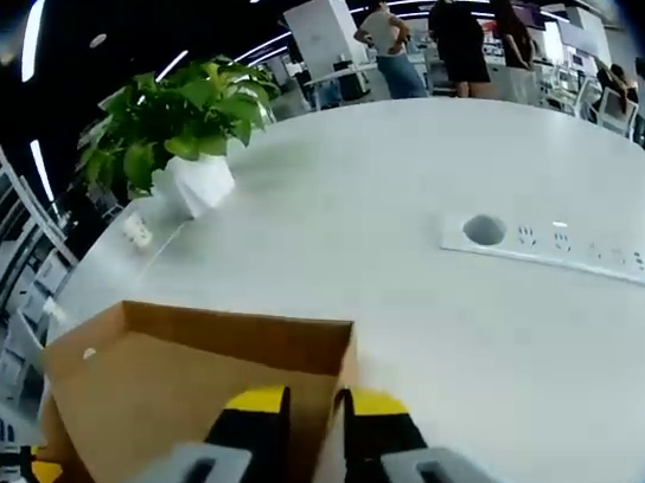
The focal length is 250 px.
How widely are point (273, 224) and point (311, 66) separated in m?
5.388

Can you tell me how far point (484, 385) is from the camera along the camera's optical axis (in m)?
0.112

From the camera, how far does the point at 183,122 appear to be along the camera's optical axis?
0.315 metres

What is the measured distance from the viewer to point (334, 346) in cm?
13.5

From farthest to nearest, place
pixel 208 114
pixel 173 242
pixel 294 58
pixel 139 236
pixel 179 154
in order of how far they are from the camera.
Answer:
pixel 294 58 → pixel 139 236 → pixel 173 242 → pixel 208 114 → pixel 179 154

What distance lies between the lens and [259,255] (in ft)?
0.930

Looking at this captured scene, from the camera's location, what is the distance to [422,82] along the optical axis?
78.51 inches

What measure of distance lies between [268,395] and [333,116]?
73.9 centimetres

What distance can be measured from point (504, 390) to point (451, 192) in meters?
0.215

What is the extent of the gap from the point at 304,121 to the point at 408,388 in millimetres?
797

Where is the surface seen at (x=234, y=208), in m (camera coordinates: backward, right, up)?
(-0.407, -0.150, 0.058)

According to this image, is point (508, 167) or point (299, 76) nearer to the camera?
point (508, 167)

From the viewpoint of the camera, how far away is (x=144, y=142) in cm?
29.0

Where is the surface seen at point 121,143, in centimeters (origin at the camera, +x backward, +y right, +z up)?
(-28.4, -31.8, 17.2)

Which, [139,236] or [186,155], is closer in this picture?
[186,155]

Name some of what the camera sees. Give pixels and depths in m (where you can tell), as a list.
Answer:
- box (163, 393): 0.137 m
- socket strip (548, 245)

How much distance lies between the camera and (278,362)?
0.152 m

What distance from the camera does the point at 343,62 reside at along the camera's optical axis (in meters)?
3.958
